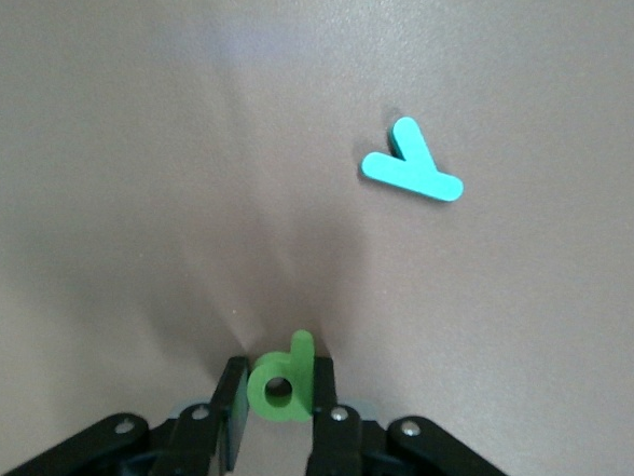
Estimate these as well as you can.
**Question:** What distance separates pixel (60, 200) from the camera?
Options: 246 millimeters | 146 millimeters
**Answer:** 146 millimeters

**Question:** Work out how far pixel (9, 51) is from the camera's viewpoint.
Options: 30 millimeters | 14 millimeters | 64 millimeters | 138 millimeters
**Answer:** 138 millimeters

**Question:** Checking: how far is pixel (72, 341) from my camera right now?
Options: 317 millimeters | 153 millimeters | 653 millimeters
**Answer:** 153 millimeters

**Question:** Is pixel (482, 16) less than 200 millimeters away from where the picture was taken?
Options: Yes | No
**Answer:** Yes

**Question:** I want to know how far pixel (457, 344) is from the camera.
Options: 158 millimeters | 81 millimeters
**Answer:** 158 millimeters

**Question:** how far is it pixel (482, 16) to pixel (388, 138)
Options: 51 millimeters | 192 millimeters | 372 millimeters | 100 millimeters
**Answer:** 51 millimeters

**Question:** Along the viewing direction, how far away is pixel (160, 222)?
Options: 148 millimeters | 209 millimeters
**Answer:** 148 millimeters

